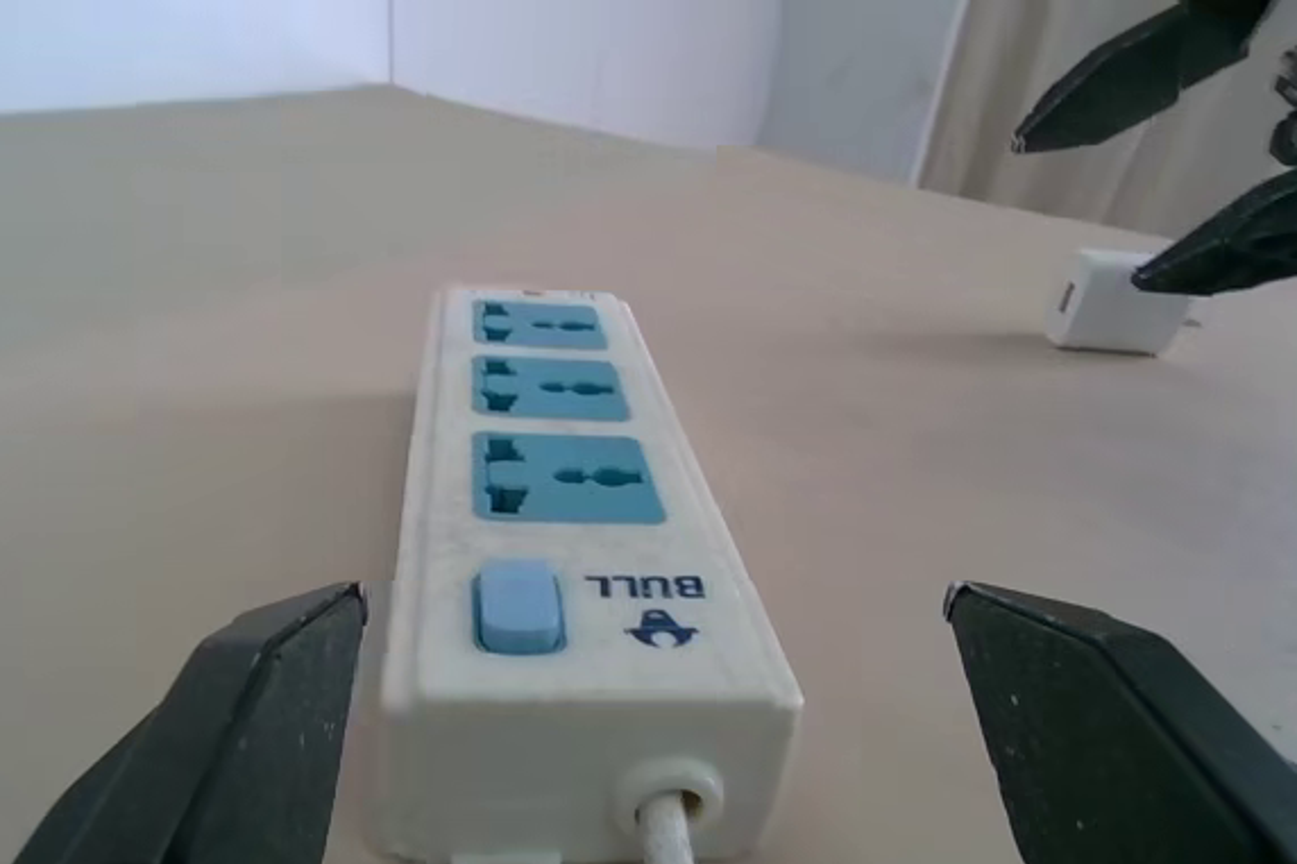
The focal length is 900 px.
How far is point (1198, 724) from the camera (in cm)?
6.7
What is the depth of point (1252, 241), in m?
0.23
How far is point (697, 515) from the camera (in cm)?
15.7
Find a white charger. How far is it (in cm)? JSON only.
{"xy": [1121, 307], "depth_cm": 35.2}
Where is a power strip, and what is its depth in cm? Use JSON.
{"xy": [581, 568], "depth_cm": 14.0}
